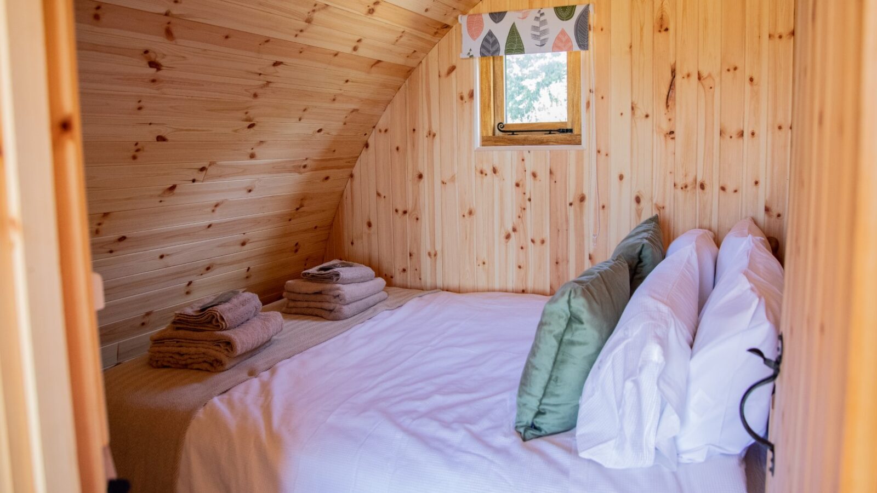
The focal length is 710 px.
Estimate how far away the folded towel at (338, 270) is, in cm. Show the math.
Opposite edges: (303, 270), (375, 276)
Actual size ≈ 31.9 cm
Size in the image = √((375 - 303)² + (276 - 270)²) = 72 px
Depth = focal length × actual size / size in the image = 710 × 31.9 / 72 = 314.6 cm
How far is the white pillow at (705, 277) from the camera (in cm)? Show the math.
Opposite edges: (699, 228), (699, 312)
Actual size ≈ 29.0 cm
Size in the image = 312 - 228 = 84 px
Depth = focal length × actual size / size in the image = 710 × 29.0 / 84 = 245.1 cm
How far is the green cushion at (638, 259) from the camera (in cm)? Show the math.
Opposite edges: (656, 214), (632, 294)
Actual size ≈ 27.4 cm
Size in the image = √((656 - 632)² + (294 - 214)²) = 84 px
Depth = focal length × actual size / size in the image = 710 × 27.4 / 84 = 231.6 cm
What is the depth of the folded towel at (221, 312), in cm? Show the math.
Opposite edges: (174, 327), (257, 295)
Actual size ≈ 30.6 cm
Size in the image = √((257 - 174)² + (327 - 295)²) = 89 px
Depth = focal length × actual size / size in the image = 710 × 30.6 / 89 = 244.1 cm
